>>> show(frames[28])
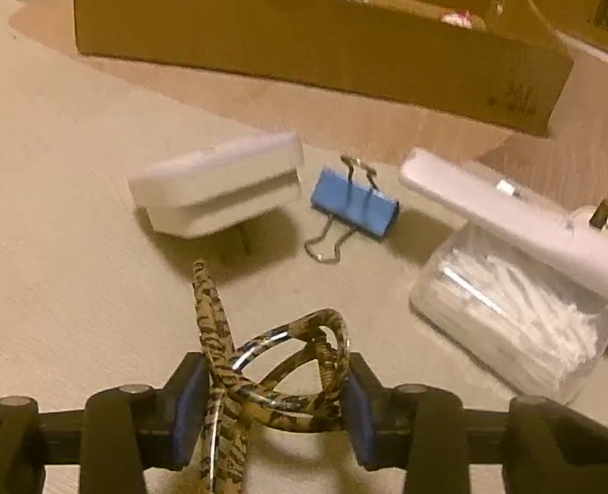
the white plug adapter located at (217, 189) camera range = 202 mm.
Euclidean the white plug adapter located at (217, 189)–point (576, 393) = 180 mm.
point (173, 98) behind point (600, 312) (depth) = 99 mm.
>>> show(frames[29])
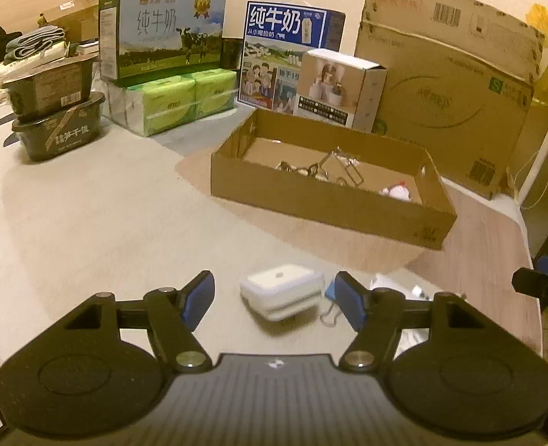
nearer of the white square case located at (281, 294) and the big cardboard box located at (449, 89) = The white square case.
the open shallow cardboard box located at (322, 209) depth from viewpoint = 368 mm.
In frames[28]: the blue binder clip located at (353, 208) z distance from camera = 265 mm.
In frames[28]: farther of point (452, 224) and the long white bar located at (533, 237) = Point (452, 224).
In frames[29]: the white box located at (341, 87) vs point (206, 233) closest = Point (206, 233).
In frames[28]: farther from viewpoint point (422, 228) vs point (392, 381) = Point (422, 228).
